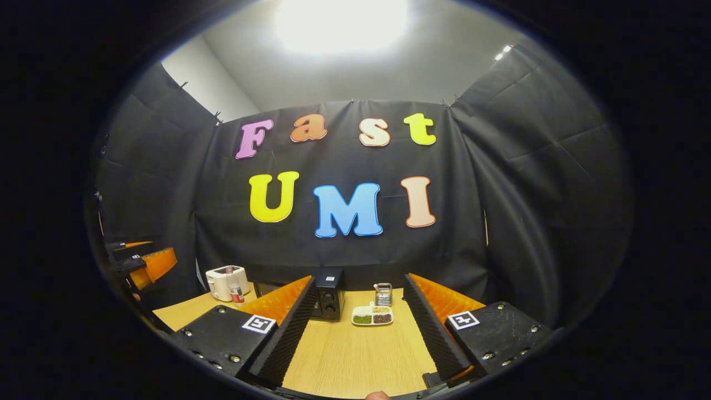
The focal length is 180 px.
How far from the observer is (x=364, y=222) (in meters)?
0.878

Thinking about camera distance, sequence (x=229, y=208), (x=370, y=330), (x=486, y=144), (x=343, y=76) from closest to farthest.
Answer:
(x=370, y=330), (x=486, y=144), (x=229, y=208), (x=343, y=76)

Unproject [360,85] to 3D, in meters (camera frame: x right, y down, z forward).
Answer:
(0.047, -1.964, 2.061)

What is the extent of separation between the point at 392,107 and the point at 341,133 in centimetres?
41.8

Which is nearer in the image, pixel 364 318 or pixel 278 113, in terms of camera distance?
pixel 364 318

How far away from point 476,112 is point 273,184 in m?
1.306

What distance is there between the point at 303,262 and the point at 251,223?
0.396 metres

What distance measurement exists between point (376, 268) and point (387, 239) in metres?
0.183

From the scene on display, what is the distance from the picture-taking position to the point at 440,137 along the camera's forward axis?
947 millimetres

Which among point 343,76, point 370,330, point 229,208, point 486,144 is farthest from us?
point 343,76

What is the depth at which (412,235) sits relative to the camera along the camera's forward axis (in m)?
0.866

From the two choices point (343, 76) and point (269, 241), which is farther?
point (343, 76)

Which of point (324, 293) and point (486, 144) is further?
point (486, 144)

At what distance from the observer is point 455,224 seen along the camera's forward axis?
0.852 meters

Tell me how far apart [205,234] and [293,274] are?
2.343 ft

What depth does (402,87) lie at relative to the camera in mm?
2059

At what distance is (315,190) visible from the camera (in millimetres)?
908

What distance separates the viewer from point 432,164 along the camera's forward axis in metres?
0.917

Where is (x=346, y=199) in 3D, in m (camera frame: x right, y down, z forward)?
(-0.054, -0.022, 0.896)

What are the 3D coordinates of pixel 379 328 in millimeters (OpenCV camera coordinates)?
(78, 491, 468)

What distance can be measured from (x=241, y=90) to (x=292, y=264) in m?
2.776

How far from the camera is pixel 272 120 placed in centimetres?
99.6

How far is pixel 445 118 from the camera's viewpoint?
0.973 m
